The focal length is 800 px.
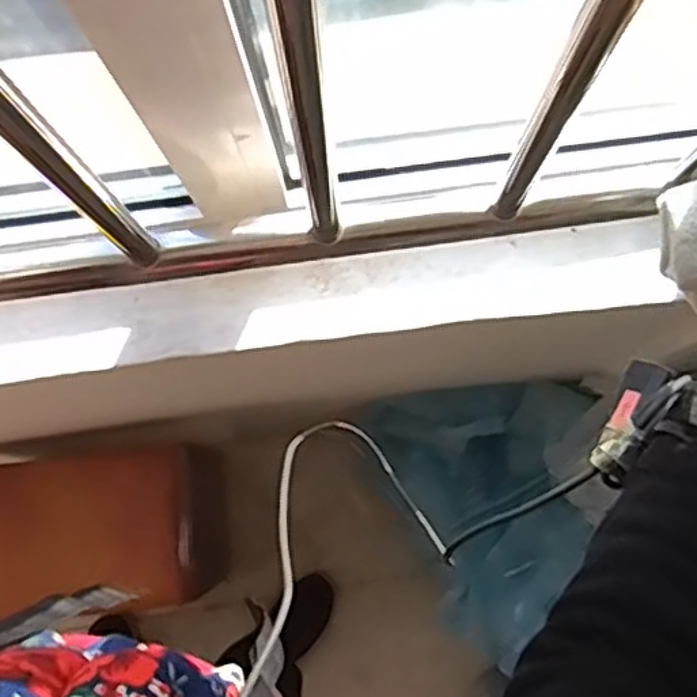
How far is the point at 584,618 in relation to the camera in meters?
0.379

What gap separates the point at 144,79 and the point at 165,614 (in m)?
0.720

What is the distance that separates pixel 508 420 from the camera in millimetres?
1146

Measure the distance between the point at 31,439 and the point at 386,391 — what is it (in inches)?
19.11

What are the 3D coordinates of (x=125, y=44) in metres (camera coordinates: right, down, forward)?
(-0.116, -0.159, 0.416)

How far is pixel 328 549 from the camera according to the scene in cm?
135.1

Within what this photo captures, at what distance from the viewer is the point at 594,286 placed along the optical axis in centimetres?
73.0

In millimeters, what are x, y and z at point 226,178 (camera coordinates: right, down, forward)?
(-93, -130, 609)

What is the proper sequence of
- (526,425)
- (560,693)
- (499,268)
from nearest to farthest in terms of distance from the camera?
(560,693), (499,268), (526,425)

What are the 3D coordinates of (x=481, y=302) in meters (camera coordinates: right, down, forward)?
(0.125, -0.044, 0.738)

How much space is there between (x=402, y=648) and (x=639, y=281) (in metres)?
0.727

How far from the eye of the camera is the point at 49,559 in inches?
40.58

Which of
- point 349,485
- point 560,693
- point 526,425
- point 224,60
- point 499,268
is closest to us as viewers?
point 560,693

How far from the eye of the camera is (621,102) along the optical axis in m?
0.698

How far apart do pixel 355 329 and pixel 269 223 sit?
0.187 m

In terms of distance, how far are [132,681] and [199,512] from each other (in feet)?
2.970

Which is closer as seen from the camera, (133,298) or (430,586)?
(133,298)

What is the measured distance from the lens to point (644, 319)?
3.518 feet

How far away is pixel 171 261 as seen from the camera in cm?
57.4

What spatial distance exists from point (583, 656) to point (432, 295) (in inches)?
16.28

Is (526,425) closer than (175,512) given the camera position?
No

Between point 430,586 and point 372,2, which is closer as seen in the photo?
point 372,2

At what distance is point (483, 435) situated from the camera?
1.135 metres
